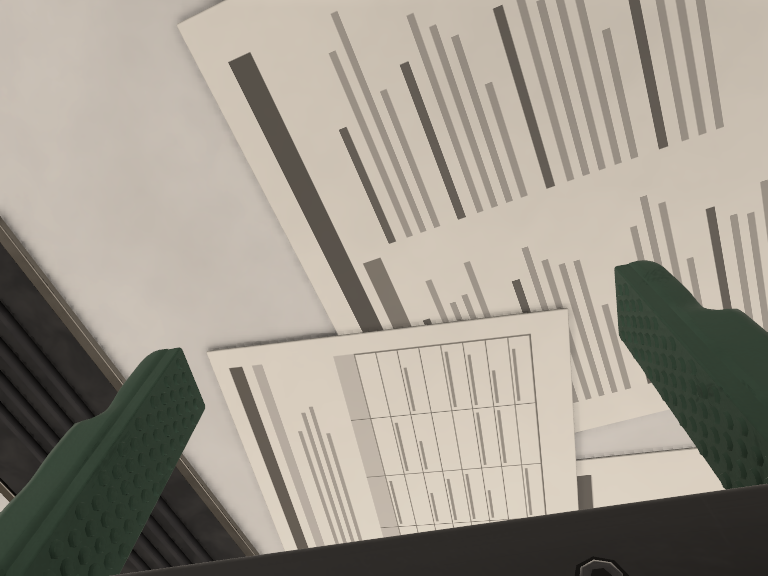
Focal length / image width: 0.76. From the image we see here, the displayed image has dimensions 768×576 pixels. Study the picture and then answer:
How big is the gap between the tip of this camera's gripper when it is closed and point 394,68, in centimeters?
35.8

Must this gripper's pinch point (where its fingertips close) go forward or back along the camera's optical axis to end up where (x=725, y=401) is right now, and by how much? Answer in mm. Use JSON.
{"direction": "back", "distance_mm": 59}

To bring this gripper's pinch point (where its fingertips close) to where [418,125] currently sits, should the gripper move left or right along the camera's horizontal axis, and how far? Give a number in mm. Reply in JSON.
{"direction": "right", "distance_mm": 25}

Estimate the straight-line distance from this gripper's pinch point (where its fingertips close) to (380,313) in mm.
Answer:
413

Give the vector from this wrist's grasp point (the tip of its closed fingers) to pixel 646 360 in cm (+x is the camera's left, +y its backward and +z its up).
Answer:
(-5.4, 2.5, -0.2)

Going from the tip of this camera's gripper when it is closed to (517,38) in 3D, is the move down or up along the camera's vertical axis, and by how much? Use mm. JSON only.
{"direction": "up", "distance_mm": 201}

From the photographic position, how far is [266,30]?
0.452m

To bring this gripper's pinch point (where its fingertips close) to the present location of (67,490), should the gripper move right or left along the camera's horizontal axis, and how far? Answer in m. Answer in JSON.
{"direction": "left", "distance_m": 0.061}

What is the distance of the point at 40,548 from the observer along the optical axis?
9.5cm

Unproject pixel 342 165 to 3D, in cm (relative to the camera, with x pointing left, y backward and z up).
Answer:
(3.5, -49.8, 10.4)

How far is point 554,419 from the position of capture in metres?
0.605

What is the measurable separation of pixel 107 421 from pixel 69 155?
0.471 meters

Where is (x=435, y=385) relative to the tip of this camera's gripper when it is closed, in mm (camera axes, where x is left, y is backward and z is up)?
(-49, -444, -85)

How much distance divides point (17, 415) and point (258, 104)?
46.2cm

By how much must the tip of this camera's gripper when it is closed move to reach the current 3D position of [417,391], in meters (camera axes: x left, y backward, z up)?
(-0.031, -0.449, -0.092)

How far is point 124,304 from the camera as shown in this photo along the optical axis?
586 millimetres

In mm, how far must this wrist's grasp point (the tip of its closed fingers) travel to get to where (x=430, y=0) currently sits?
363

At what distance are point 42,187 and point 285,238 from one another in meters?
0.224

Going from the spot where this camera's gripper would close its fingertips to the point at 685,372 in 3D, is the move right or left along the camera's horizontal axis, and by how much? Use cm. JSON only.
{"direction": "right", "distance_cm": 5.2}

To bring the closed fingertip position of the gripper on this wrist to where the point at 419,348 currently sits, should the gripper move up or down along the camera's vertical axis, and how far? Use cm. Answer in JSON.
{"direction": "down", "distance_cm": 4.6}
